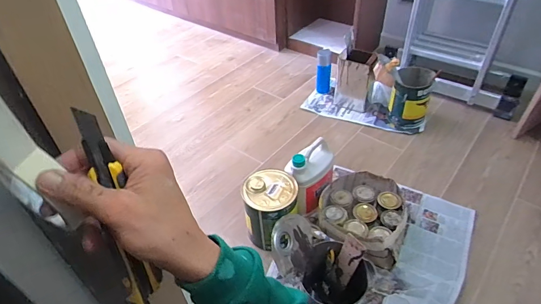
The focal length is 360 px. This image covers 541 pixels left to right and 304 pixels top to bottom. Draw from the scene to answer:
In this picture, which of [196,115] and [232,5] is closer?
[196,115]

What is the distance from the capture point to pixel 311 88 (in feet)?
5.833

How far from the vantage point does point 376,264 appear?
3.440 ft

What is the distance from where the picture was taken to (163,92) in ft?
6.209

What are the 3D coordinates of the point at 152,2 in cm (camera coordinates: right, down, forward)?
(-87.0, -110.5, 263.3)

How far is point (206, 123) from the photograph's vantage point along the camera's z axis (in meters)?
1.651

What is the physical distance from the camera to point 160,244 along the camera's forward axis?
25.9 centimetres

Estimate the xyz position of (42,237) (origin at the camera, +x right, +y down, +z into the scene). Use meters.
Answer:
(-0.248, 0.093, 0.387)

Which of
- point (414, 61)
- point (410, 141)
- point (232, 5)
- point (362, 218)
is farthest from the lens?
point (232, 5)

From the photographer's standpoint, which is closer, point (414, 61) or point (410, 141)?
point (410, 141)

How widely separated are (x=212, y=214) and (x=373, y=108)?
87.2 centimetres

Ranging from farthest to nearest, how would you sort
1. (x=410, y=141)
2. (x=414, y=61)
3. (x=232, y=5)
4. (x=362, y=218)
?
(x=232, y=5), (x=414, y=61), (x=410, y=141), (x=362, y=218)

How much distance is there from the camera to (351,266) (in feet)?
2.914

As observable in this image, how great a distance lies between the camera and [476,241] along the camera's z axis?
1.122m

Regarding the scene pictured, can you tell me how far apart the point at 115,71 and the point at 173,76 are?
0.329 metres

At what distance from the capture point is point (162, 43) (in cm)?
236.1

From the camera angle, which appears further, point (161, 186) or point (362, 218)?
point (362, 218)

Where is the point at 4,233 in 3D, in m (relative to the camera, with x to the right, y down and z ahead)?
(-0.271, 0.084, 0.363)

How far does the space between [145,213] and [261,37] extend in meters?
2.005

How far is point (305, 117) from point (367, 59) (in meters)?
0.361

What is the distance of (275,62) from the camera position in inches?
84.80

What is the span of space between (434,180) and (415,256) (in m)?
0.406

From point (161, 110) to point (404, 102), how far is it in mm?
1111
